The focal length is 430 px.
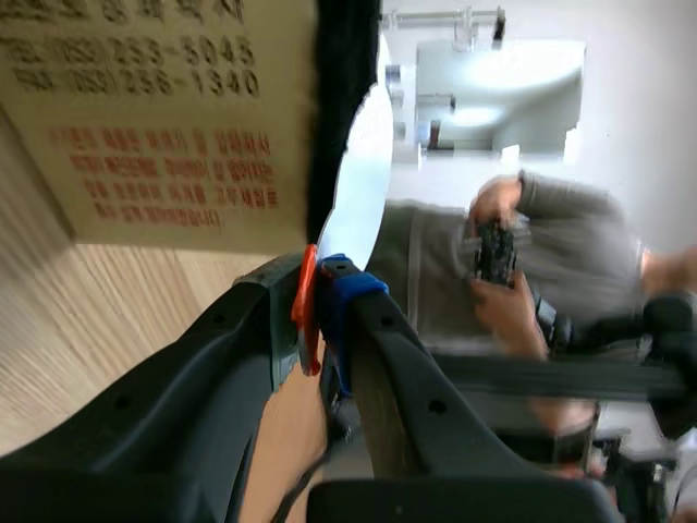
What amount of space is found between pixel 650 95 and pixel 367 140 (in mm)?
2623

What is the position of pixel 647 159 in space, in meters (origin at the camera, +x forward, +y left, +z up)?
(2.191, -1.524, 0.518)

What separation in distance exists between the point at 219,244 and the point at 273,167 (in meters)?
0.041

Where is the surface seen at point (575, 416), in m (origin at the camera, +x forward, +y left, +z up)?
(0.738, -0.386, -0.276)

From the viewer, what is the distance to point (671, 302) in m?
0.817

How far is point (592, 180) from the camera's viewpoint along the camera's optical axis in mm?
2253

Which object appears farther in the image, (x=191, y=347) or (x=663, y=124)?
(x=663, y=124)

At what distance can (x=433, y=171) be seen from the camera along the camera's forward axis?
236.7cm

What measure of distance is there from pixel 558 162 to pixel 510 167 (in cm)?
24.6

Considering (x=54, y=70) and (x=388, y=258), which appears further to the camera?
(x=388, y=258)

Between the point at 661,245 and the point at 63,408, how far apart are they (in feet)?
8.957

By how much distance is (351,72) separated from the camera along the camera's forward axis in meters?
0.106

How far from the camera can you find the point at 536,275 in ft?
2.991

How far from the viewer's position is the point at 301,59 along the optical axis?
105mm

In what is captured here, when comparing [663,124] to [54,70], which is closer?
[54,70]

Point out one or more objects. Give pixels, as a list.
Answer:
- white disc [359,185]

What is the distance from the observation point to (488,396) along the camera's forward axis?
0.790 meters

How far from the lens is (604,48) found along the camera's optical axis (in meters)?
2.135
